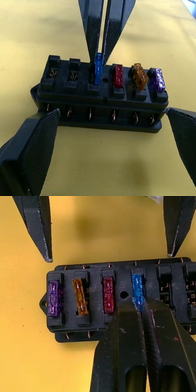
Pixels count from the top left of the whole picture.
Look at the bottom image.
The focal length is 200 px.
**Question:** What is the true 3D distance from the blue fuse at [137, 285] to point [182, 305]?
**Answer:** 1.1 inches

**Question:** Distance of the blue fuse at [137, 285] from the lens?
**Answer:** 4.2 inches

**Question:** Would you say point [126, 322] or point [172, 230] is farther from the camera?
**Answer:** point [172, 230]

